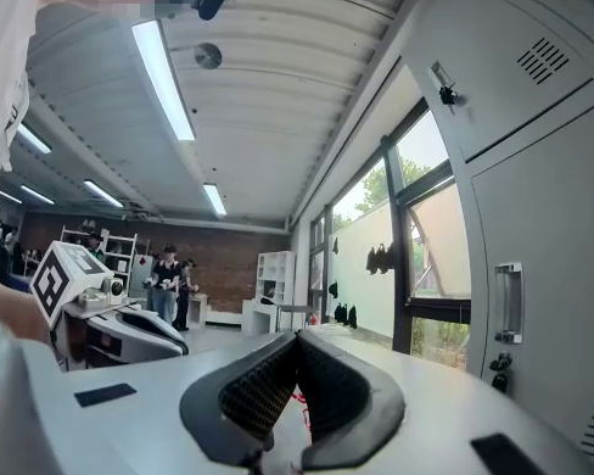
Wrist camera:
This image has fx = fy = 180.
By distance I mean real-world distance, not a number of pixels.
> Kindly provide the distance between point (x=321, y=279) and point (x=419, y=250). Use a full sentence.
The 3D distance between point (x=321, y=279) and point (x=419, y=250) comes to 193.6 cm.
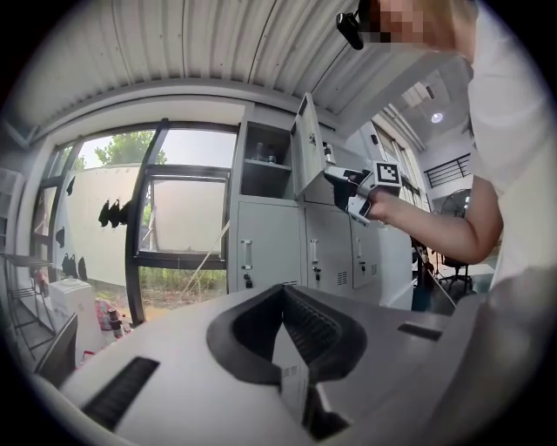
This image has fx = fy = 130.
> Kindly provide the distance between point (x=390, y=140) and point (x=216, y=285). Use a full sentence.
The 3D distance between point (x=390, y=140) and point (x=216, y=285) comes to 627.2 cm.
